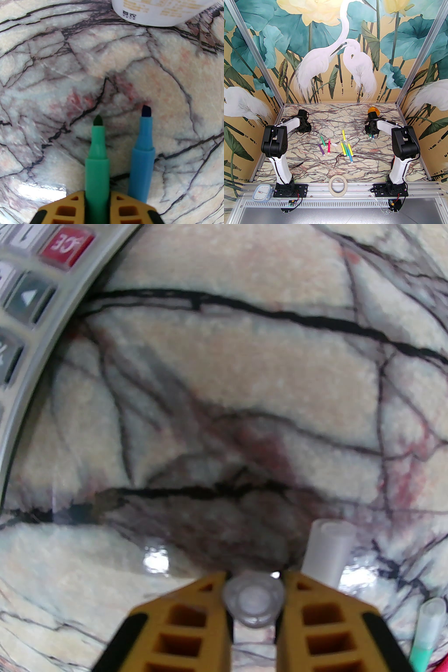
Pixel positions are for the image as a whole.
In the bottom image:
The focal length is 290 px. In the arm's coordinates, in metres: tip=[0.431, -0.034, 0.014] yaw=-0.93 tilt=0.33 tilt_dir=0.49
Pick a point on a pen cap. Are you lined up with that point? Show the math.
Pen cap: at (253, 604)
Where the gripper would land: (238, 566)
Gap right in the image ≈ 0.002 m
Gap up in the image ≈ 0.010 m (measured in the arm's xy plane; from this camera angle, the point appears below the landing spot)
Image right, in the arm's axes = (cos(yaw), sin(yaw)) = (cos(-0.93), sin(-0.93)) = (0.598, -0.802)
Image up, in the arm's axes = (-sin(yaw), cos(yaw)) = (0.802, 0.598)
Move = gap right · image right + gap up · image up = 0.002 · (0.598, -0.802) + 0.010 · (0.802, 0.598) = (0.009, 0.004) m
New position = tip + move = (0.431, -0.034) + (0.009, 0.004) = (0.440, -0.030) m
Length of the move = √(0.009² + 0.004²) = 0.010 m
Lined up (within 0.02 m)? 0.010 < 0.02, so yes
